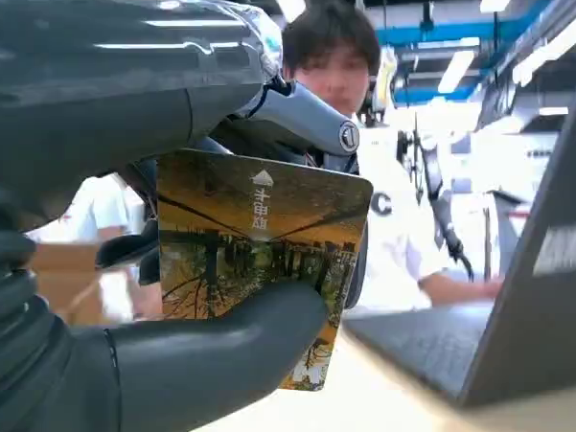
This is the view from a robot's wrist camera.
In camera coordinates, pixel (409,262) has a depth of 831 mm.
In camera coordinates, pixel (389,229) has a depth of 835 mm.
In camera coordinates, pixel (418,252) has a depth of 838 mm.
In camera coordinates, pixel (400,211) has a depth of 860 mm.
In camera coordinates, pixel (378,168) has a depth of 895 mm.
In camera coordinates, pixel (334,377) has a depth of 377 mm.
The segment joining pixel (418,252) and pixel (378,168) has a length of 204 mm.
